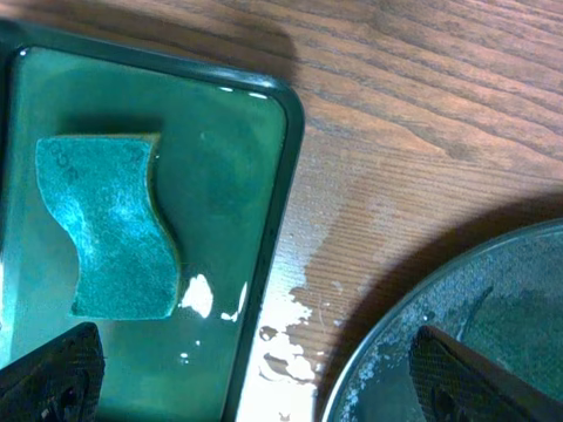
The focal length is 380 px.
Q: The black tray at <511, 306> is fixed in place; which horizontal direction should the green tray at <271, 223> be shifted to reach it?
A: right
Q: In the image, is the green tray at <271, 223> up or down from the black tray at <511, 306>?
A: up
